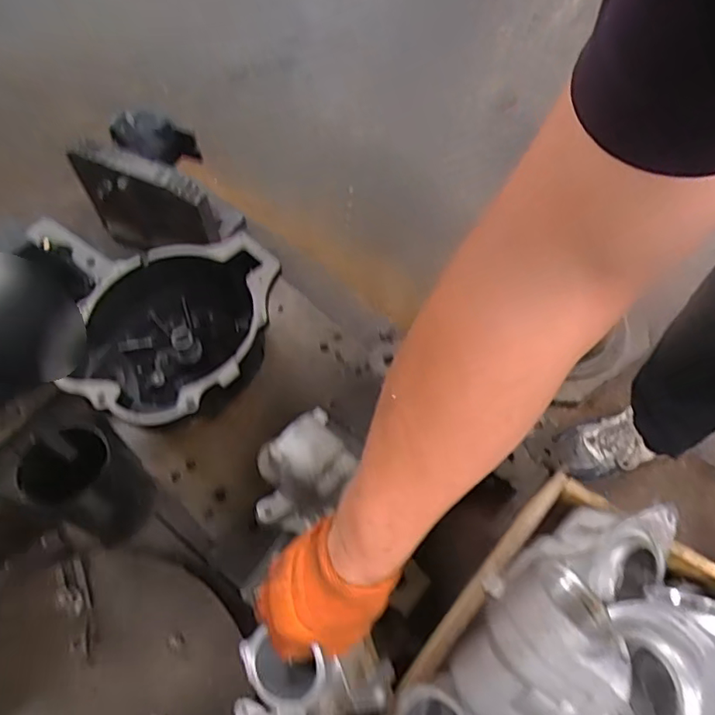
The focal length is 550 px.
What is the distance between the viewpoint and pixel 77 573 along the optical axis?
74.8 centimetres

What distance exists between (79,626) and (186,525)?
185 mm

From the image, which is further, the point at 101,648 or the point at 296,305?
the point at 296,305

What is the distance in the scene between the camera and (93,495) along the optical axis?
0.709 metres

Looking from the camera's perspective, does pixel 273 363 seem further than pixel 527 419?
Yes

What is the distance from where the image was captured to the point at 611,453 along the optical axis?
96.0 centimetres

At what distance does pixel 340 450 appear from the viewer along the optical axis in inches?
22.78

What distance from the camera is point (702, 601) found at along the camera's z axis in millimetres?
447

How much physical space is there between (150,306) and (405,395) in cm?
77.2

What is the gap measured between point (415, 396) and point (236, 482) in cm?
64.8

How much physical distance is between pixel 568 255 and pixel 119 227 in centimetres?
112.1

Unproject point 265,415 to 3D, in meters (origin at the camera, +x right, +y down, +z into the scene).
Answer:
(-0.156, 0.098, 0.925)

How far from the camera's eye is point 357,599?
38.9 centimetres

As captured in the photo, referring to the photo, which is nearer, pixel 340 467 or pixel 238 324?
pixel 340 467

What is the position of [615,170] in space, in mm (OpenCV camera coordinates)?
(105, -76, 221)

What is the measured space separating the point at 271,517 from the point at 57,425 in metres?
0.547

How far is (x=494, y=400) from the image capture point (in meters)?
0.300

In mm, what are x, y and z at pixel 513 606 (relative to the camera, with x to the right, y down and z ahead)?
(107, 171, 374)

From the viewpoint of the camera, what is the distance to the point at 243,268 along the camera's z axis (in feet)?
2.963

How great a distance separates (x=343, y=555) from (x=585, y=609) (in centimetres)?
17.5

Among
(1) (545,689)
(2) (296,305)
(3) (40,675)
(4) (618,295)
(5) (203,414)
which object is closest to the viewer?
(4) (618,295)

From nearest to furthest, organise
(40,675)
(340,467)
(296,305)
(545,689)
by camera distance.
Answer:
(545,689) → (340,467) → (40,675) → (296,305)

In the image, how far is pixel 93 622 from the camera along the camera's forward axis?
0.747 m
